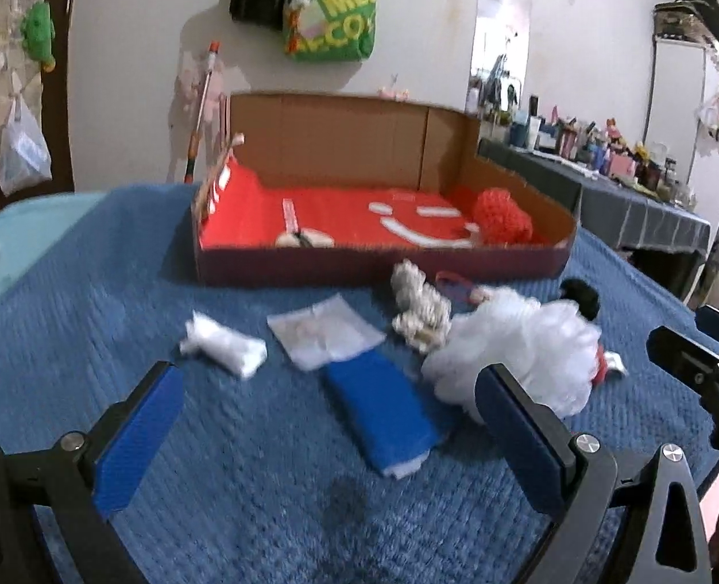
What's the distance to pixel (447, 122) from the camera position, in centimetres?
about 47.6 cm

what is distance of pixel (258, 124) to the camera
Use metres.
about 0.420 m

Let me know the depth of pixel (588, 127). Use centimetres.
about 128.9 cm

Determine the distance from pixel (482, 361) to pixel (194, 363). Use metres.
about 0.157 m

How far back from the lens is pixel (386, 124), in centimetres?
about 46.2 cm

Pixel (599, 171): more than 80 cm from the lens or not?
yes

